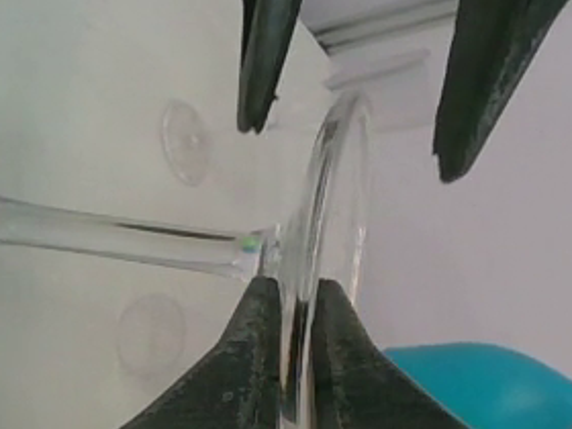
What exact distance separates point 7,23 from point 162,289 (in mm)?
215

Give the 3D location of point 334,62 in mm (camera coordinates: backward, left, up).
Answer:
(-1061, -64, 203)

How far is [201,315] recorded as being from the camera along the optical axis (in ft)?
2.08

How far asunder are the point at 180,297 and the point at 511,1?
0.49 metres

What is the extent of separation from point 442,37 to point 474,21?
33.92 inches

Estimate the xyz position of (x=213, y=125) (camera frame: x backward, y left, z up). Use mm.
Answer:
(-703, 63, 78)

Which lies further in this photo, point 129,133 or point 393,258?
point 393,258

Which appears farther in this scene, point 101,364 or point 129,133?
point 129,133

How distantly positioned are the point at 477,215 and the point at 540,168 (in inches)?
3.42

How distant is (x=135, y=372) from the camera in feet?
1.79

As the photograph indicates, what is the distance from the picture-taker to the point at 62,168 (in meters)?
0.51

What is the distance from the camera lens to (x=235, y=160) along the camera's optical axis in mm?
735

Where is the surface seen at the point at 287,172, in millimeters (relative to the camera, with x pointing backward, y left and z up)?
(-836, -1, 44)

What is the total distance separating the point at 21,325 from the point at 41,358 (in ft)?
0.08

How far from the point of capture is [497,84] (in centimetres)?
15.6

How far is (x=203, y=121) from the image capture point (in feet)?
2.26

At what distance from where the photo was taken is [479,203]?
89.7 cm

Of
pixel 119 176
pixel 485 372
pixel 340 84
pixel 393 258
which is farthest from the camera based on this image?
pixel 340 84

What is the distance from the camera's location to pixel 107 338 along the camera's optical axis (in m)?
0.52

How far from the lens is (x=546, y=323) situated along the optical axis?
816 millimetres

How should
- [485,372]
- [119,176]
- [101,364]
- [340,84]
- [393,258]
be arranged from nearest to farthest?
[485,372], [101,364], [119,176], [393,258], [340,84]

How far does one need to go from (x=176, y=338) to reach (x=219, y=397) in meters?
0.51
